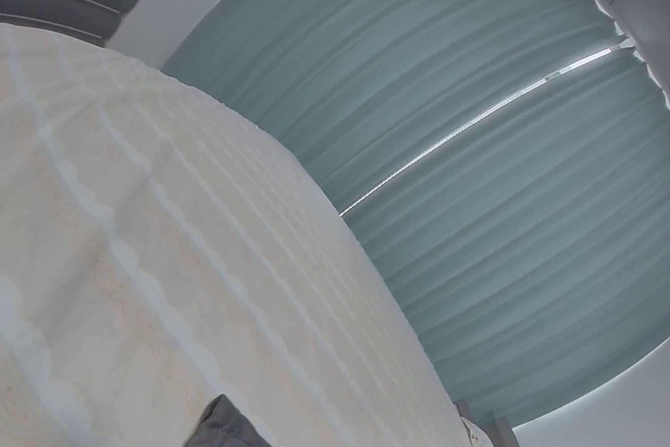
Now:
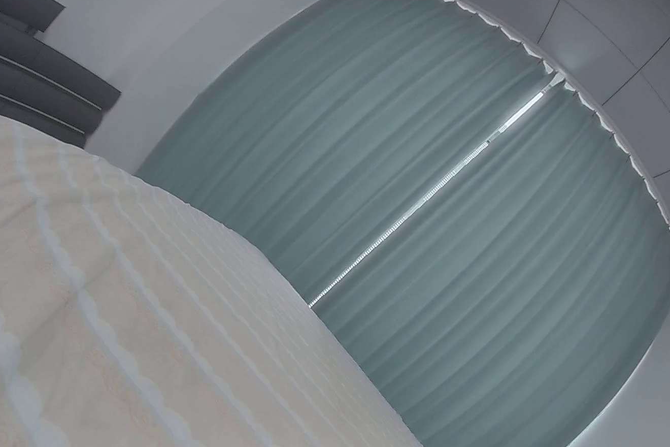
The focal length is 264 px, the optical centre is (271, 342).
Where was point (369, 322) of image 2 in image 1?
[398, 239]
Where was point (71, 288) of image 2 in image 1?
[143, 174]
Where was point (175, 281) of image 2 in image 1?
[223, 175]
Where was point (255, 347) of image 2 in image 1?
[293, 241]
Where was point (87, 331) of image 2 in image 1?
[162, 208]
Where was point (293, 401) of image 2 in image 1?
[324, 291]
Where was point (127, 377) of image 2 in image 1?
[197, 246]
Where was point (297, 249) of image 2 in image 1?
[331, 156]
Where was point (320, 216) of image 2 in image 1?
[358, 124]
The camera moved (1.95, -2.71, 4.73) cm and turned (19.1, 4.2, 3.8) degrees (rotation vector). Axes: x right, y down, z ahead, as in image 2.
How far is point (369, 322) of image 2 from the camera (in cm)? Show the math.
Match in image 1: (398, 239)
Lens distortion: too large to triangulate
Estimated depth: about 134.3 cm
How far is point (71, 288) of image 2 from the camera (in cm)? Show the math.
Match in image 1: (143, 174)
Lens distortion: too large to triangulate
Estimated depth: about 17.0 cm
